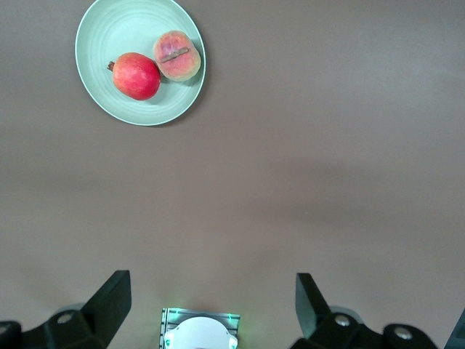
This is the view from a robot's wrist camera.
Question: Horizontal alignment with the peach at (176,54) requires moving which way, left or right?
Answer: From what I can see, left.

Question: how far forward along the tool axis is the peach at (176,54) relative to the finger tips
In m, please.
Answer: 0.314 metres more.

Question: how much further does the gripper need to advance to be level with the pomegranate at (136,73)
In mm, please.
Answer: I'd say 308 millimetres.

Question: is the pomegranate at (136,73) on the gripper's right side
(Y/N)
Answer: N

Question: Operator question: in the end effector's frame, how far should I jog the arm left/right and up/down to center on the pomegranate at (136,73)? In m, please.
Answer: It's 0.143 metres to the left and 0.189 metres up.

